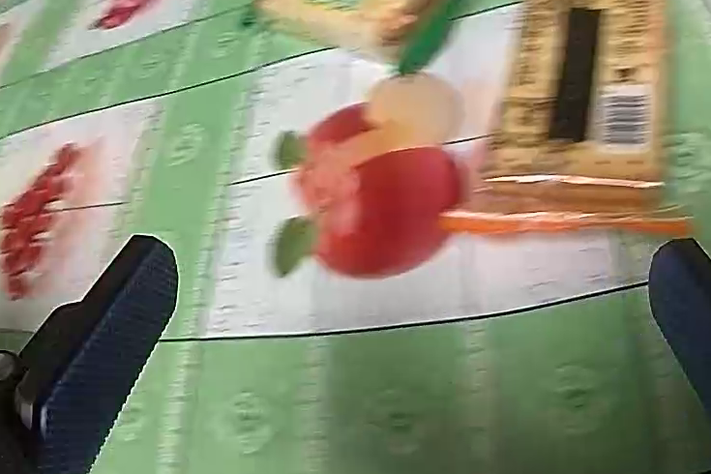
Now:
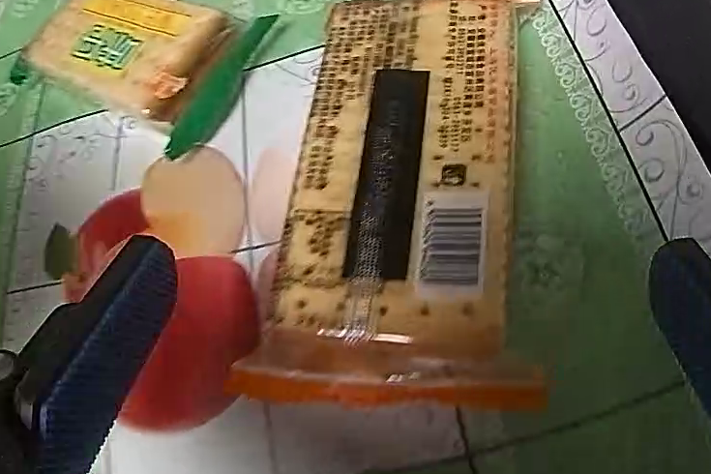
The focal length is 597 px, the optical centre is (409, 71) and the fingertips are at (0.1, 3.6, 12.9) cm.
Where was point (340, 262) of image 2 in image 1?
[542, 130]
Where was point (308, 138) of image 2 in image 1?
[515, 53]
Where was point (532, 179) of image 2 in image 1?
[681, 91]
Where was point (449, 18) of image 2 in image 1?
out of view
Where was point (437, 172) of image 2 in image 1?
[612, 74]
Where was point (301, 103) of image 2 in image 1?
[503, 39]
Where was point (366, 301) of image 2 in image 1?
[560, 155]
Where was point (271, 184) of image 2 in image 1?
[476, 98]
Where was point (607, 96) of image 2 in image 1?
out of view
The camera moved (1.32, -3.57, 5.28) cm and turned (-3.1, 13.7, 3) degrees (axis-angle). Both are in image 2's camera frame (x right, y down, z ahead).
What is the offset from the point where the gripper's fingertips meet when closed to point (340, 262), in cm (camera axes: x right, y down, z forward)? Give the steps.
Match in image 1: (542, 130)
Lens distortion: small
With the camera's turn undone = (542, 130) rotated by (3.1, -13.7, -3) degrees = (399, 93)
Disparity in y = 93 − 262 = -169 px
Pixels from centre = 93 − 71 = 22 px
Depth = (focal length × move down − pixels from centre × move ahead) ÷ disparity = (597 × (-3.57) − 22 × 5.28) ÷ (-169) = (-2131.29 − 116.16) ÷ (-169) = -2247.45 ÷ (-169) = 13.3 cm
Right of the camera ≈ -1.6 cm
Down from the camera ≈ 4.4 cm
From the fingertips = (right, down, depth) − fingertips = (-1.6, 4.4, 13.3) − (0.1, 3.6, 12.9) = (-1.7, 0.8, 0.4) cm
Would the fingertips close on that exact spot? yes
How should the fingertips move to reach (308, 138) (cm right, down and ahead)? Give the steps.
Match in image 1: (515, 53)
Lens distortion: small
With the camera's turn undone = (515, 53) rotated by (3.1, -13.7, -3) degrees = (369, 19)
Disparity in y = 19 − 138 = -119 px
Pixels from centre = 19 − 71 = -52 px
Depth = (focal length × move down − pixels from centre × move ahead) ÷ disparity = (597 × (-3.57) − (-52) × 5.28) ÷ (-119) = (-2131.29 − (-274.56)) ÷ (-119) = -1856.73 ÷ (-119) = 15.6 cm
Right of the camera = (x − centre x) × depth ÷ focal length = (308 − 409) × 15.6 ÷ 597 = -2.6 cm
Down from the camera = (y − centre y) × depth ÷ focal length = (138 − 71) × 15.6 ÷ 597 = 1.8 cm
From the fingertips = (right, down, depth) − fingertips = (-2.6, 1.8, 15.6) − (0.1, 3.6, 12.9) = (-2.7, -1.8, 2.7) cm
Would the fingertips close on that exact spot? no
